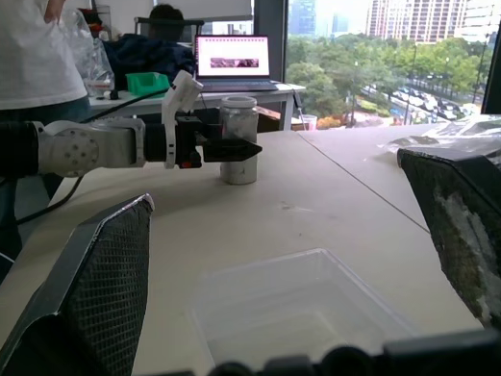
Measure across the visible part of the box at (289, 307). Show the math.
Physical size ≈ 13.6 cm
Edges: (194, 320), (378, 296)
Size in the image = √((378 − 194)² + (320 − 296)²) = 186 px
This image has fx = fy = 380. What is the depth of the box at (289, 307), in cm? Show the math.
Distance = focal length × physical size ÷ size in the image = 380 × 13.6 ÷ 186 = 27.8 cm
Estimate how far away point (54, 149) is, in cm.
39.5
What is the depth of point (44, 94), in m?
1.107
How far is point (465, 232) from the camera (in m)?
0.073
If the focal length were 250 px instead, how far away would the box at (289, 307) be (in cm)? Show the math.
Distance = focal length × physical size ÷ size in the image = 250 × 13.6 ÷ 186 = 18.3 cm
